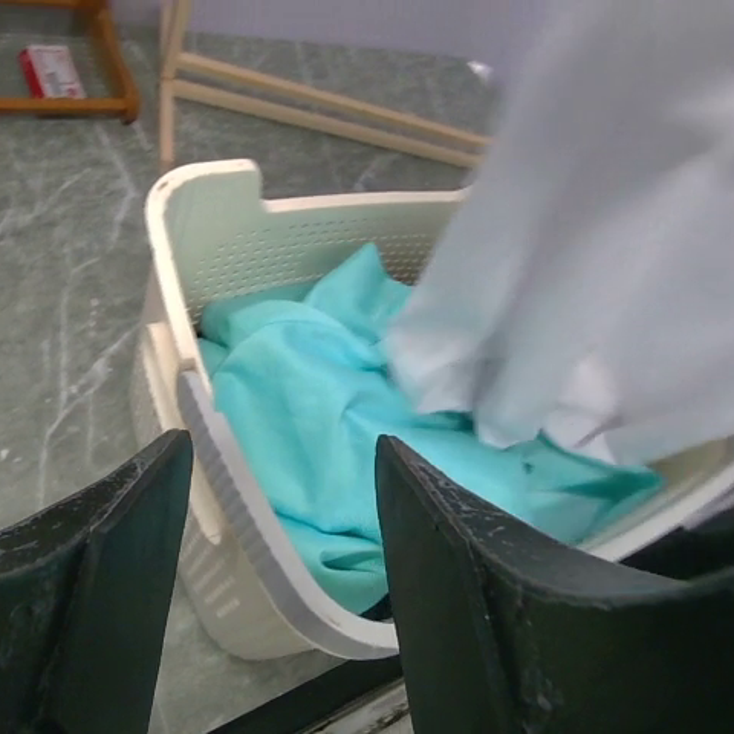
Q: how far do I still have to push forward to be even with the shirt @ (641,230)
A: 133 mm
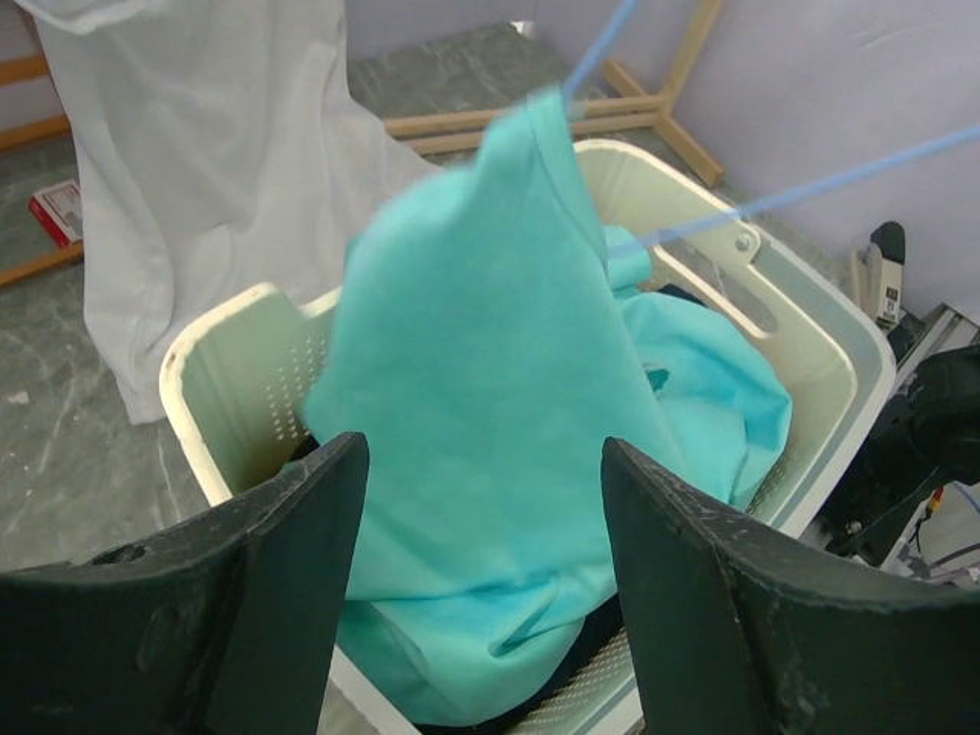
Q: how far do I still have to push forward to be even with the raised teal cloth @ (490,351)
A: 110 mm
